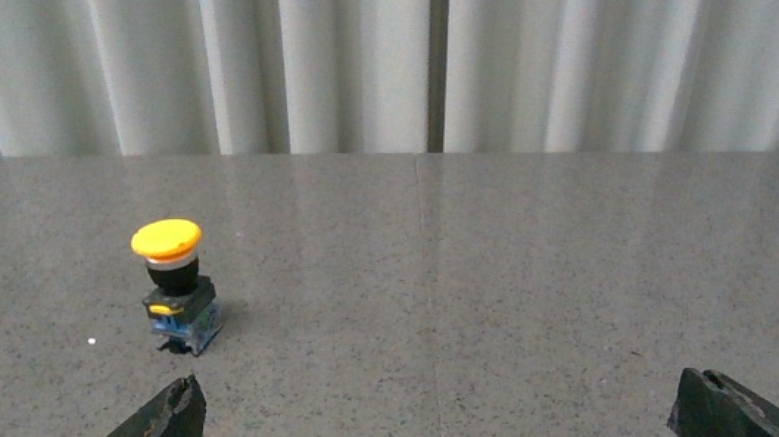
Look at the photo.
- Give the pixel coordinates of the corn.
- I can't spot any corn.
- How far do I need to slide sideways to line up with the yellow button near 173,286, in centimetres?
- My estimate is 12.4 cm left.
